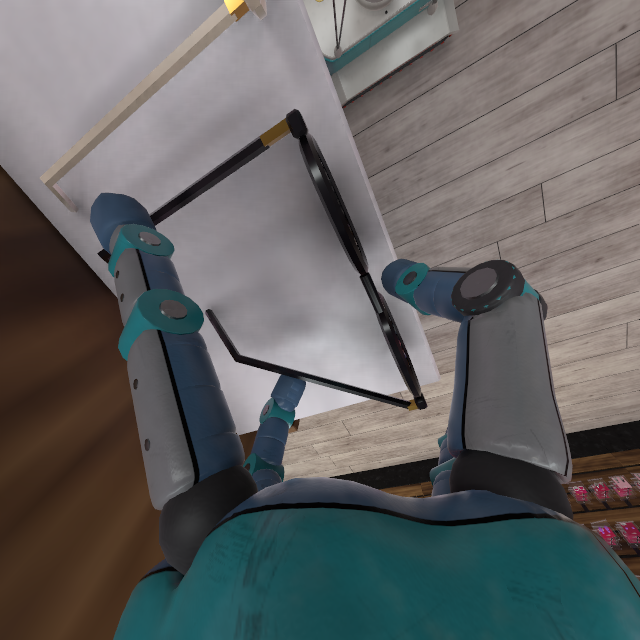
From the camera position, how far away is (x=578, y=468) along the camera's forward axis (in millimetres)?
1686

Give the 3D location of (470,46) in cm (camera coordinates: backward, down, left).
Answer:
(-100.7, -108.7, -59.8)

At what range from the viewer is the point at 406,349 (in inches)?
5.98

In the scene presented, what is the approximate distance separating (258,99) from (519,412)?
0.463ft

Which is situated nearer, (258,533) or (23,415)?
(258,533)

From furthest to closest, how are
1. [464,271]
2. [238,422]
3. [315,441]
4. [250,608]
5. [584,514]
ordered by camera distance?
1. [315,441]
2. [584,514]
3. [238,422]
4. [464,271]
5. [250,608]

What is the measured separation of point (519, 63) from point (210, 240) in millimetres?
1571

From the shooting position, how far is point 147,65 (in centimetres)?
10.7

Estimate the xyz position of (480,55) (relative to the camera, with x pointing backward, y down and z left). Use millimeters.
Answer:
(-1015, -1060, -643)

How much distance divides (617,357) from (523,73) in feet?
5.47

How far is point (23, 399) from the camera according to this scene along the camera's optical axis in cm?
11.2

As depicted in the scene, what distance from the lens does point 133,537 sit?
13.0 cm

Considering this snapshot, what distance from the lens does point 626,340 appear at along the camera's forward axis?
149.6 cm

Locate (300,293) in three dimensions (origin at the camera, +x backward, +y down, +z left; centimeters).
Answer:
(-14.8, -1.5, 1.1)

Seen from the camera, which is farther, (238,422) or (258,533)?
(238,422)

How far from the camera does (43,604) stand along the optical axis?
0.320 ft

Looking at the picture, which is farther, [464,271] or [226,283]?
[226,283]

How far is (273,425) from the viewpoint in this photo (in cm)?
12.1

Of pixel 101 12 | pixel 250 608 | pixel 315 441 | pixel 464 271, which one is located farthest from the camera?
pixel 315 441

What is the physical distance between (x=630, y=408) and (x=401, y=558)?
2.75m

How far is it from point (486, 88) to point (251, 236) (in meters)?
1.50

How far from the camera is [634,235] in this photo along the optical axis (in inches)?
48.98

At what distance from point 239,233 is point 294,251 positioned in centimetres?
3.1
